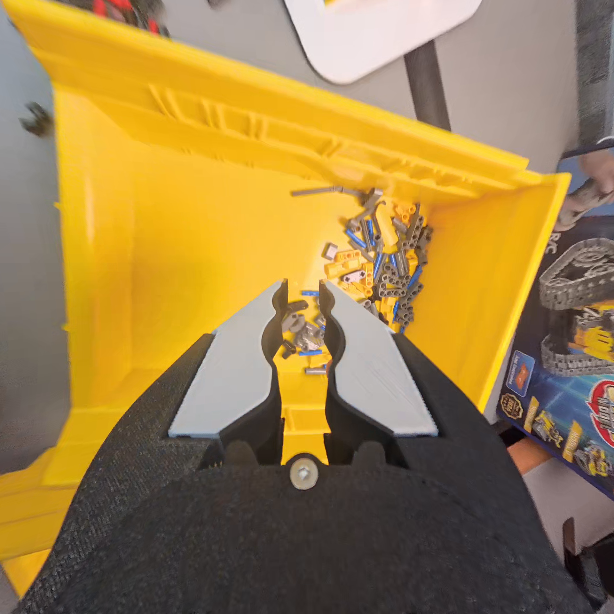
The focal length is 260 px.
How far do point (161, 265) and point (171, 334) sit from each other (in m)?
0.060

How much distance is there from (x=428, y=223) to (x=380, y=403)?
23.6 cm

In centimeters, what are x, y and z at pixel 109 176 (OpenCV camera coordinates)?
(-12.4, -8.2, 16.2)

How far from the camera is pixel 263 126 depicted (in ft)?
0.466

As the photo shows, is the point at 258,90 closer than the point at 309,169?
Yes

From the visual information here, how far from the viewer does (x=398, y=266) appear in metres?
0.252

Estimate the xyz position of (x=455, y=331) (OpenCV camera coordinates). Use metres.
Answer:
(0.127, 0.021, 0.221)

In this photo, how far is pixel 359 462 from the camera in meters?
0.056

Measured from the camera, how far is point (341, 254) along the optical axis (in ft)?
0.767

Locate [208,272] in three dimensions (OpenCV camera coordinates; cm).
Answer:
(-8.3, -2.9, 21.9)

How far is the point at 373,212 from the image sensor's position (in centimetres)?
23.5

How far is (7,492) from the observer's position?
0.182 metres

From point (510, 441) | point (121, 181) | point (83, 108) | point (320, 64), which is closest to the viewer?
point (83, 108)

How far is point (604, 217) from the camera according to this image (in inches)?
9.34

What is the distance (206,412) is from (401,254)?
0.231m

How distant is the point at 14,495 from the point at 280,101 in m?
0.302

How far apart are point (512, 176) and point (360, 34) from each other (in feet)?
0.519

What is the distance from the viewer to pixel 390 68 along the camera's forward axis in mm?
213

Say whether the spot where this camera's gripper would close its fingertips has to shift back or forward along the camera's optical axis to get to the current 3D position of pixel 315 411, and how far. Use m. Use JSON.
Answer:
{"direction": "forward", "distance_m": 0.066}

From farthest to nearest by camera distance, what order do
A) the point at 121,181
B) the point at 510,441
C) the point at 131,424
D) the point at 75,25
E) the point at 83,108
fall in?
the point at 510,441, the point at 121,181, the point at 83,108, the point at 75,25, the point at 131,424

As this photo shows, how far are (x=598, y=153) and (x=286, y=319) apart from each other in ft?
1.089

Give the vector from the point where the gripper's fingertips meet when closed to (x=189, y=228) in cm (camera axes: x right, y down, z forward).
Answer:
(-9.5, -4.9, 5.4)

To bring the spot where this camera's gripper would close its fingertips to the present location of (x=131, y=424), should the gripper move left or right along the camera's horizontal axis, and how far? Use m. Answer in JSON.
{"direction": "left", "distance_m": 0.044}

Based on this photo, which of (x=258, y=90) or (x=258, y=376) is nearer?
(x=258, y=376)

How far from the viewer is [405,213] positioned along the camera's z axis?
0.238 meters

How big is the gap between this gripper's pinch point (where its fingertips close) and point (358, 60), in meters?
0.189

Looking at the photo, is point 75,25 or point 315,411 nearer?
point 75,25
